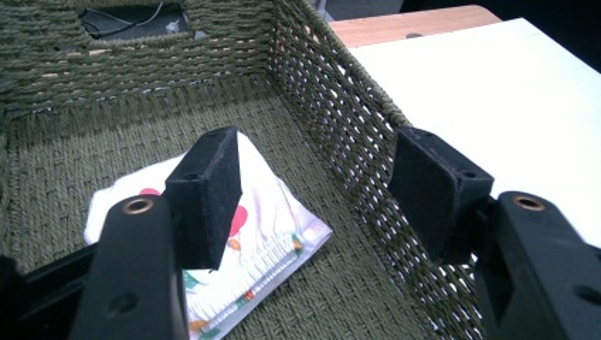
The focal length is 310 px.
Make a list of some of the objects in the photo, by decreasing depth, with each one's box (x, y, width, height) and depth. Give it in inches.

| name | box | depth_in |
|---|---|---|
| green woven basket | [0, 0, 483, 339] | 11.4 |
| white printed cloth | [84, 132, 248, 207] | 8.7 |

